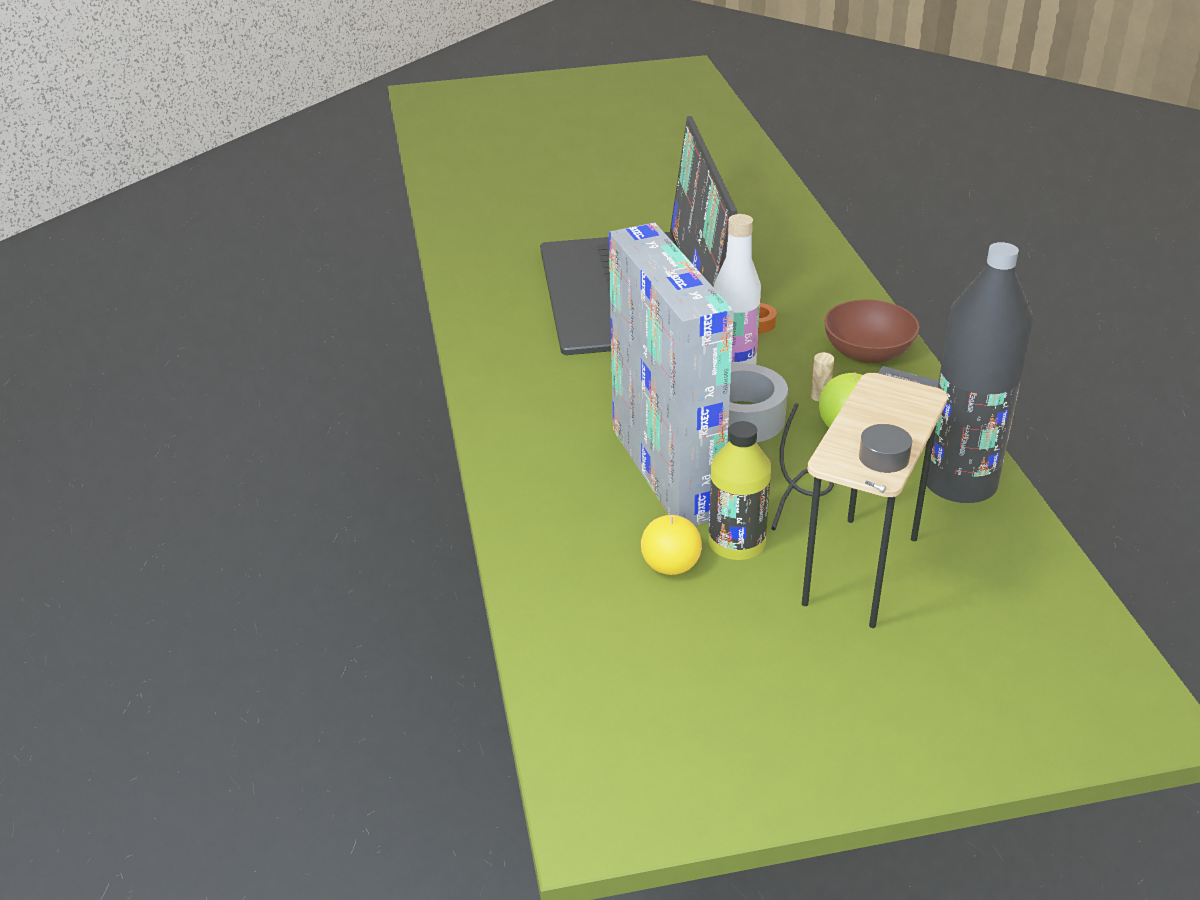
- camera depth of the bottle at (741, 289): 1.6 m
- point (1068, 298) depth from viewpoint: 3.3 m
- distant one of point (740, 384), point (148, 163): point (148, 163)
- point (245, 38) observed depth: 4.2 m
- real distance point (1068, 298) to the bottle at (741, 289): 2.0 m
- estimated 3D distance, point (946, 494) to point (1018, 49): 3.6 m
- spatial distance point (589, 242) to point (148, 163): 2.5 m
- point (1018, 49) camera range: 4.6 m
